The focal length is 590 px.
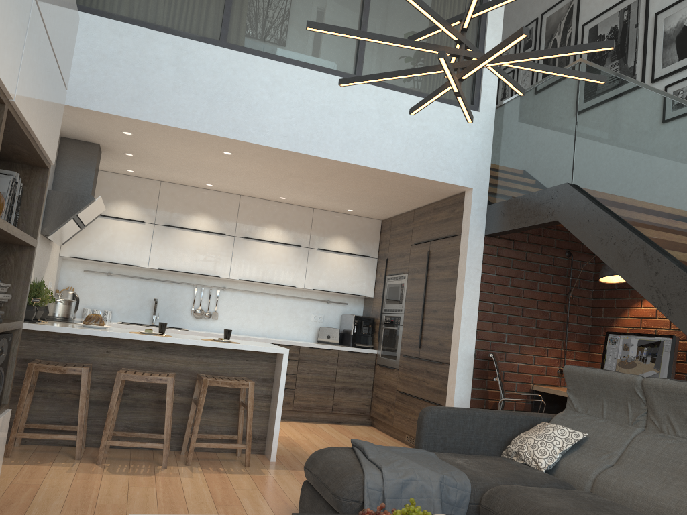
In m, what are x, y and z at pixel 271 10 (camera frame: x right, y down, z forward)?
(-0.58, -2.00, 4.81)

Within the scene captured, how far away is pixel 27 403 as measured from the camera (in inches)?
163

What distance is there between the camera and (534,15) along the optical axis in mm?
7171

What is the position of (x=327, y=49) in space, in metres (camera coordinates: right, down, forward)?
(-0.14, -1.73, 4.94)

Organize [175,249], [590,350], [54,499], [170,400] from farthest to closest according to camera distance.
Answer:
[175,249] → [590,350] → [170,400] → [54,499]

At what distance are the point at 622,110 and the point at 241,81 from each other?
2765 millimetres

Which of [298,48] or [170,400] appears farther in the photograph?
[298,48]

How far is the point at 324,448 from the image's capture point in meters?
3.20

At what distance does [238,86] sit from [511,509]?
3526 mm

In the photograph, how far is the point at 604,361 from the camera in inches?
200

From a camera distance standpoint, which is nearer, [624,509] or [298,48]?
[624,509]

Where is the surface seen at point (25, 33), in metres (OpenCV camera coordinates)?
(-1.08, -0.76, 2.03)

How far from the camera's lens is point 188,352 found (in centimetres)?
457

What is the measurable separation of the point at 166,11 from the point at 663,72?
4.15 meters

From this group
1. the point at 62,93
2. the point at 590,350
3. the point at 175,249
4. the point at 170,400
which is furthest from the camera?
the point at 175,249

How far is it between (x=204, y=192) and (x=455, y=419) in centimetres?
406

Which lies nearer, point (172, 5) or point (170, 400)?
point (170, 400)

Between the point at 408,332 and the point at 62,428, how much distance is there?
3256mm

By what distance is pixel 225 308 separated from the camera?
6834 mm

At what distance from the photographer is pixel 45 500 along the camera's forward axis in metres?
3.09

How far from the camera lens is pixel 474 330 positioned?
16.8ft

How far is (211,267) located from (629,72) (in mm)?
4587

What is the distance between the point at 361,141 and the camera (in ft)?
16.2
